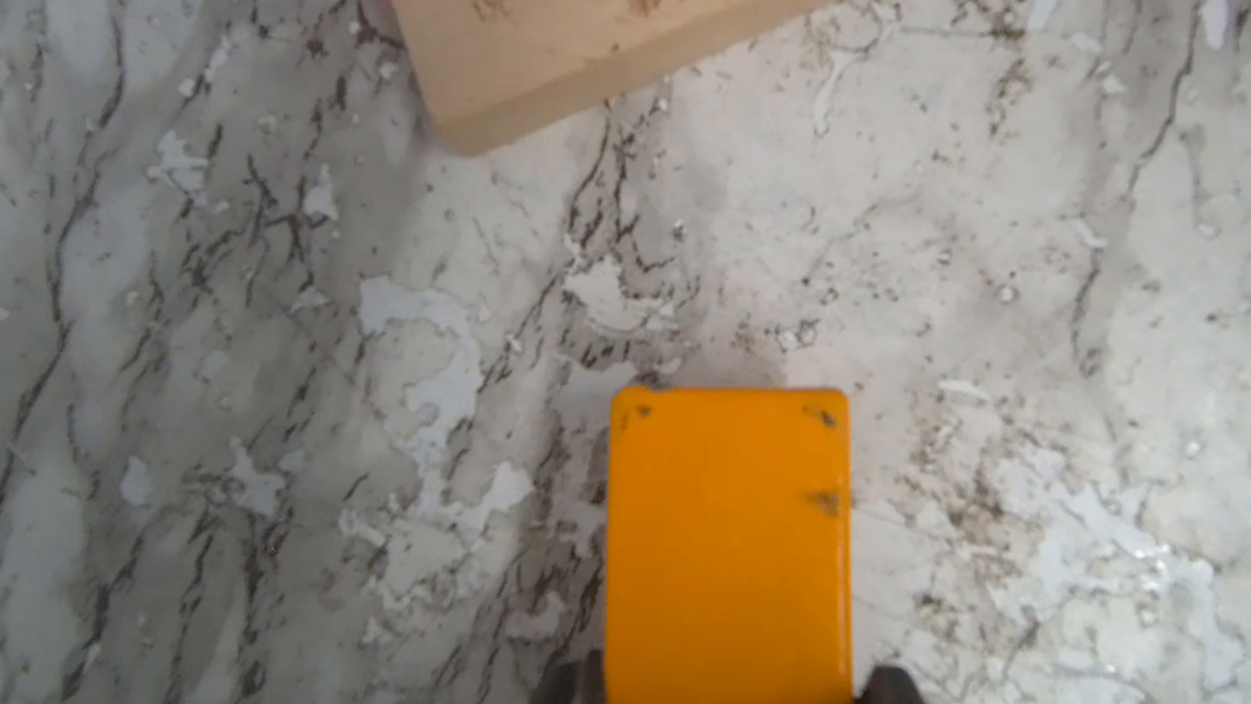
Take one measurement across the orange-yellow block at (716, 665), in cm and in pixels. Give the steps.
True size ≈ 2.6 cm
Opposite edges: (605, 665), (850, 665)
Size in the image = 850 - 605 = 245 px
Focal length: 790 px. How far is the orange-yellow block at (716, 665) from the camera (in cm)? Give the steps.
Depth = focal length * true size / size in the image = 790 * 2.6 / 245 = 8.4 cm
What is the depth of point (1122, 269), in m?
0.12
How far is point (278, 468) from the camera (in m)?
0.12
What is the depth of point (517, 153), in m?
0.13
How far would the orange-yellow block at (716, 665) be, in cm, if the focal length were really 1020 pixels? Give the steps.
Depth = focal length * true size / size in the image = 1020 * 2.6 / 245 = 10.8 cm
